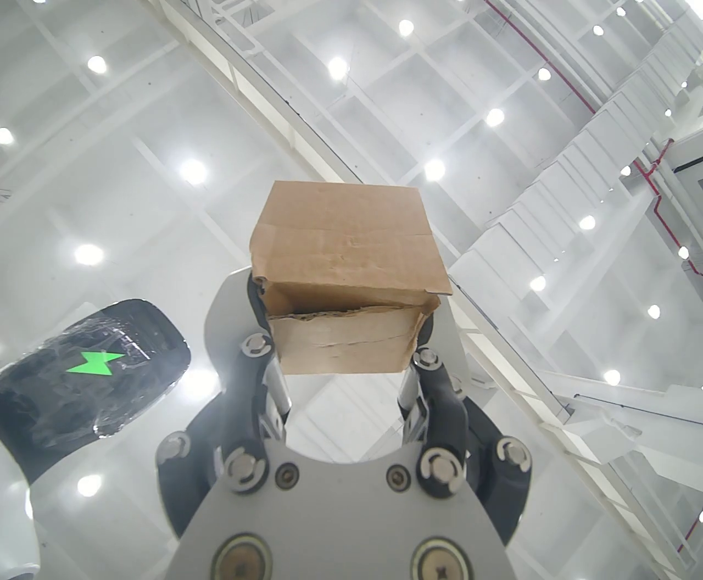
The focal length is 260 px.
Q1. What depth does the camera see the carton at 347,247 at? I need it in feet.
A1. 0.4 ft.

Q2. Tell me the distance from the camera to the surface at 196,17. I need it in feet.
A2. 15.8 ft.

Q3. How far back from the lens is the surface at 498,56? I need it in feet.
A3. 18.7 ft.

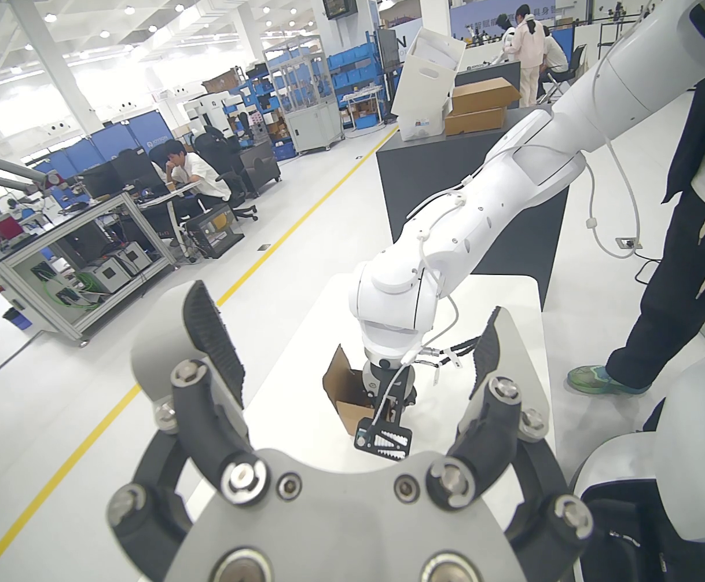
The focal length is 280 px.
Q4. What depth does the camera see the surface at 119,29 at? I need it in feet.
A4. 17.4 ft.

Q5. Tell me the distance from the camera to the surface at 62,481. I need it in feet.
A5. 4.3 ft.

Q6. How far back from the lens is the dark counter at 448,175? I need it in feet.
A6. 3.7 ft.

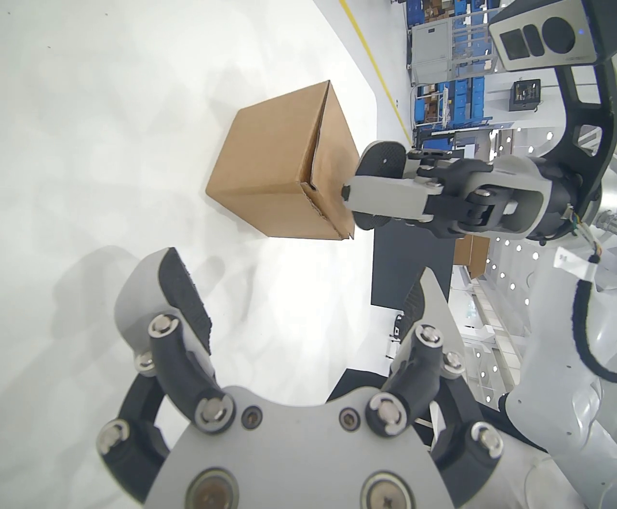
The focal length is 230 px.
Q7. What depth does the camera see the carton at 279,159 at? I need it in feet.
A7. 0.5 ft.

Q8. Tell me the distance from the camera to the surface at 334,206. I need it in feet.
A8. 0.5 ft.

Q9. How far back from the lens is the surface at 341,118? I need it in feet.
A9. 0.5 ft.

